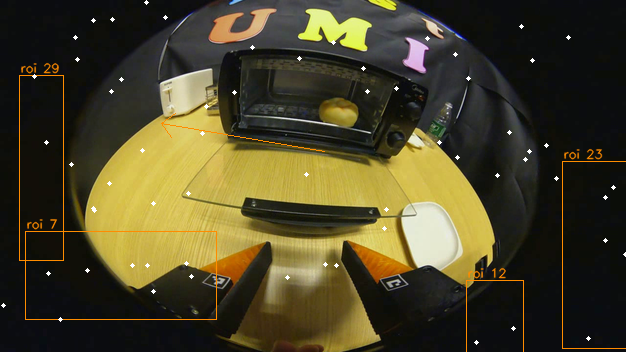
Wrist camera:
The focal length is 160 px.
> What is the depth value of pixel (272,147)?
25.4cm.
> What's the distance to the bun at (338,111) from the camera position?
21.8cm.
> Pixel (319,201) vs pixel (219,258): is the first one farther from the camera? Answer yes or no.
Yes.
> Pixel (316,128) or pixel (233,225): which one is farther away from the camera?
Pixel (316,128).
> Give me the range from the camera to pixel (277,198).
18.0cm.
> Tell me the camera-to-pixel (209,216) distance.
14.3cm.
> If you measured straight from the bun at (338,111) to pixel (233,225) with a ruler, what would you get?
22.7cm.
